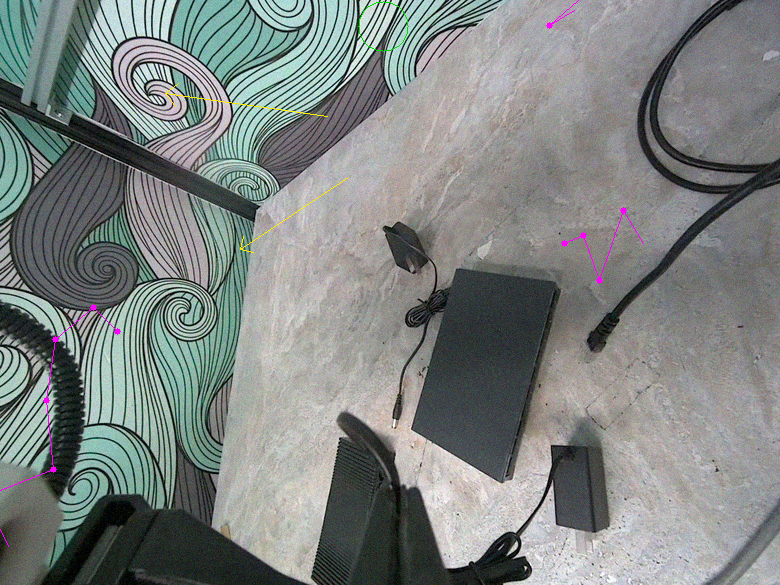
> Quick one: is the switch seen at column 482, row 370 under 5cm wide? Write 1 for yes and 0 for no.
0
